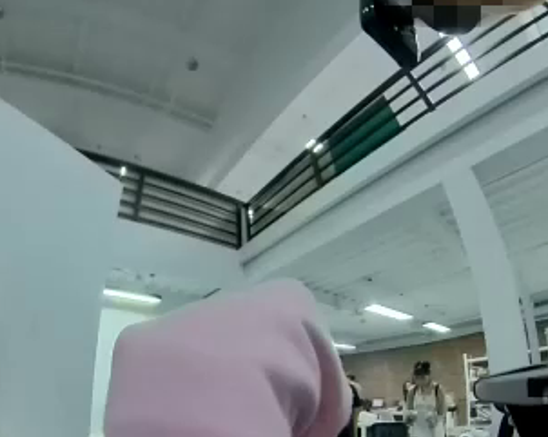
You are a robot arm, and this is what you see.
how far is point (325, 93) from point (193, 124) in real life About 2.65 meters.
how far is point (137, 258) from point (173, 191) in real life About 1.10 meters.
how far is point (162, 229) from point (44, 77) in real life About 4.18 meters.
